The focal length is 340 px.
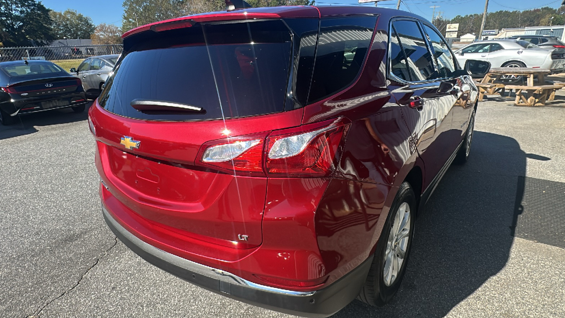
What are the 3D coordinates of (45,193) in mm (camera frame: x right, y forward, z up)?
(-2790, 3974, -401)

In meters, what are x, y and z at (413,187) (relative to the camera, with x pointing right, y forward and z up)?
(0.91, 2.39, -0.19)

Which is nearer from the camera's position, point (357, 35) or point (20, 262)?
point (357, 35)

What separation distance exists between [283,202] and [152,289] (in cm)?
149

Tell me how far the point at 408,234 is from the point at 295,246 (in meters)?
1.21

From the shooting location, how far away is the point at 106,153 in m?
2.12

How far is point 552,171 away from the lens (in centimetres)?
440

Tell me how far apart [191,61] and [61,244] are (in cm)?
222

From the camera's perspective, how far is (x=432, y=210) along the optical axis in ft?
11.1

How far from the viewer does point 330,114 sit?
4.85 feet

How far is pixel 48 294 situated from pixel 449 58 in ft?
14.0

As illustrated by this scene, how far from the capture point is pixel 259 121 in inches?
56.3

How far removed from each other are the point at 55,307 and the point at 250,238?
5.34 feet

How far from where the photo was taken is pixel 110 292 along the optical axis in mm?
2319

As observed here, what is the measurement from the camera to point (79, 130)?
7228 millimetres

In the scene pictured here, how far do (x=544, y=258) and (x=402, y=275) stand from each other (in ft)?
4.04

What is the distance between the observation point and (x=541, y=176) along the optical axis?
4.24m

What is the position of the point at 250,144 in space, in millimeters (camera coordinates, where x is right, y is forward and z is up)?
(-133, 1416, 61)

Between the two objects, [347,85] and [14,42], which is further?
[14,42]

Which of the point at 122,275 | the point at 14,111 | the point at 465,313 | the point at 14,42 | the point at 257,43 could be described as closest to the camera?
the point at 257,43

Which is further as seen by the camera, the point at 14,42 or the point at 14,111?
the point at 14,42

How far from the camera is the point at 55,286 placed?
240 centimetres

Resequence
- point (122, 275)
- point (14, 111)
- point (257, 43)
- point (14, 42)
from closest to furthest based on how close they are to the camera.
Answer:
point (257, 43), point (122, 275), point (14, 111), point (14, 42)
